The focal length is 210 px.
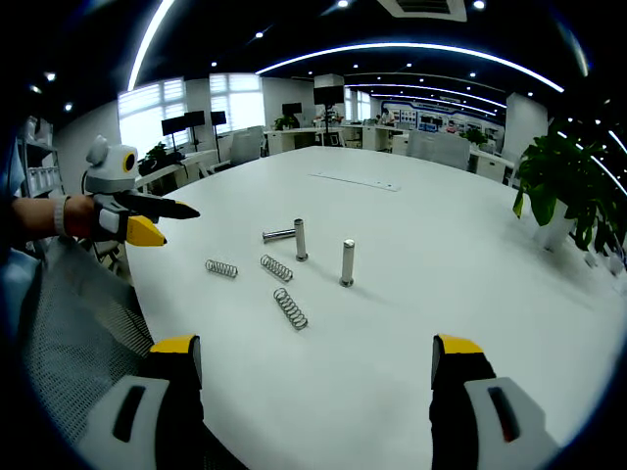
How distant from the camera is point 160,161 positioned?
160.0 centimetres

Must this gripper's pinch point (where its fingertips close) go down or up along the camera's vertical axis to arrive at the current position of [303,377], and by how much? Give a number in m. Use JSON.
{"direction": "down", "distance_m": 0.056}

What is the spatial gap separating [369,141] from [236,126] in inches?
134.75

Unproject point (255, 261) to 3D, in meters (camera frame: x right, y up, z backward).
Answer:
(-0.091, -0.028, -0.290)

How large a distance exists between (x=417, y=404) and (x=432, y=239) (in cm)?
27.0

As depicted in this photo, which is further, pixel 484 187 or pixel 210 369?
pixel 484 187

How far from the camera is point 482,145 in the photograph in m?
2.012

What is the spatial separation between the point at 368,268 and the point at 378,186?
0.346 metres

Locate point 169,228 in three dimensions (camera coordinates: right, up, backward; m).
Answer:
(-0.351, 0.033, -0.400)

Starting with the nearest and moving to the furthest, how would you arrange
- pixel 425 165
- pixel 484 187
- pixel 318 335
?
pixel 318 335 → pixel 484 187 → pixel 425 165

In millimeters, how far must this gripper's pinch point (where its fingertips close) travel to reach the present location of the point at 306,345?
67

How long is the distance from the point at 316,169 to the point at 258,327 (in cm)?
62.5

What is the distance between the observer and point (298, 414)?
4.80 inches

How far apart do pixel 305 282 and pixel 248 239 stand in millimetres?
148

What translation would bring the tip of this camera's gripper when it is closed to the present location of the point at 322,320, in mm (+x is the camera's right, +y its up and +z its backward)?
(1, -20, -79)

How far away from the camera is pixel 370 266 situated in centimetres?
27.2

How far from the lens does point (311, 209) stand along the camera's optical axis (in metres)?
0.431

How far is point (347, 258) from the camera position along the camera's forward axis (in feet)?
0.736

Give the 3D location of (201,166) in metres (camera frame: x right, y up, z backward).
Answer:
(-1.452, 0.942, -2.165)

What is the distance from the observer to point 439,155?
3.662 feet

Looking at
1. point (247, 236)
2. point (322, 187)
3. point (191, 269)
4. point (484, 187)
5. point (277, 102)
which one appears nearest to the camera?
point (191, 269)

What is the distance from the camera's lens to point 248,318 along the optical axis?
0.206 metres

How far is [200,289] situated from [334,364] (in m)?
0.197

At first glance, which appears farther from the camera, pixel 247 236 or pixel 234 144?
pixel 234 144

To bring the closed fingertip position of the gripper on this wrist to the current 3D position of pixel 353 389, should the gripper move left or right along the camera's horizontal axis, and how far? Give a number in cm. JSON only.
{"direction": "right", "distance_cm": 2.6}

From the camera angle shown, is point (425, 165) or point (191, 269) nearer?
point (191, 269)

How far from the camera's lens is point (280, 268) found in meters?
0.269
